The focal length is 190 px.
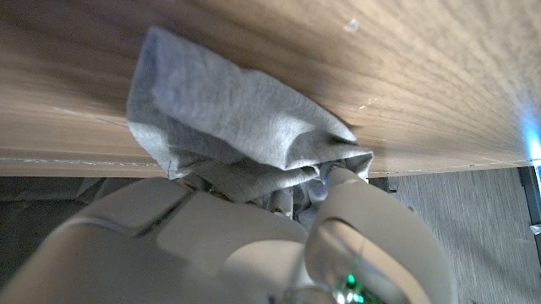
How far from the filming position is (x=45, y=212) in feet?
1.336

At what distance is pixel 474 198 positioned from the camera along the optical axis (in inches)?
57.52

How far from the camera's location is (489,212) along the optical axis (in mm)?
1407

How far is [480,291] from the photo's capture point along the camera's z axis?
1.417 metres

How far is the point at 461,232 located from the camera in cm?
151.5

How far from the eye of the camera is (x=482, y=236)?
143.4 centimetres

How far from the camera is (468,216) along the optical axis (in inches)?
58.58

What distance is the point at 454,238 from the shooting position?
1544 mm
